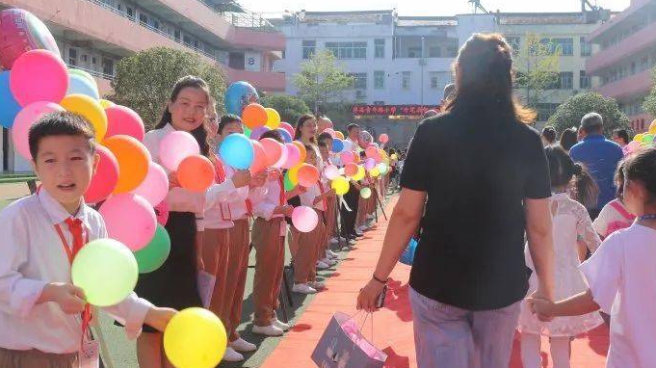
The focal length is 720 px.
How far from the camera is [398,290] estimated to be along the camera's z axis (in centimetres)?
775

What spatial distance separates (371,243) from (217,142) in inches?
290

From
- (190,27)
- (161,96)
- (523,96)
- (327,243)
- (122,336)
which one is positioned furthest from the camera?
(523,96)

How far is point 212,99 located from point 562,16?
53279 millimetres

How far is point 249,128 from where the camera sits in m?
6.07

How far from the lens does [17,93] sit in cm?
277

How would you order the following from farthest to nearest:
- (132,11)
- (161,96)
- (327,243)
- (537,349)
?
(132,11) > (161,96) > (327,243) > (537,349)

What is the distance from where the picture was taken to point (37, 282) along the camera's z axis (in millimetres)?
2056

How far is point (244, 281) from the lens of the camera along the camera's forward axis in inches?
204

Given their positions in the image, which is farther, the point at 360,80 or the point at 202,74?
the point at 360,80

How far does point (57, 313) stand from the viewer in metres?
2.24

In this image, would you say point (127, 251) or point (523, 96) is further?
point (523, 96)

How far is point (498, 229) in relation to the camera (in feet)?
8.86

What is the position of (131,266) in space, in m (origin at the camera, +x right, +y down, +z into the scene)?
(-0.57, 0.24, 2.05)

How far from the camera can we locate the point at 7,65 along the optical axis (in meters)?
3.28

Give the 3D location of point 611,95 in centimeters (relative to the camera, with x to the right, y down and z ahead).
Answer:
(1721, -539, 4492)

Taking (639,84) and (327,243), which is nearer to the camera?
(327,243)

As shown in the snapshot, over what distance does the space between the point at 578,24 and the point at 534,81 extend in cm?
990

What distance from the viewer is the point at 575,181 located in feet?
15.9

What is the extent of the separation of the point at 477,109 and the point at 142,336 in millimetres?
2084

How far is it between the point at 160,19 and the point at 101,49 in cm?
782

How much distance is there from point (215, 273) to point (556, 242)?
2.03 metres

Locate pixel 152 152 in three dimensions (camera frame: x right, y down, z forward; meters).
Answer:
(-0.93, -0.17, 3.76)
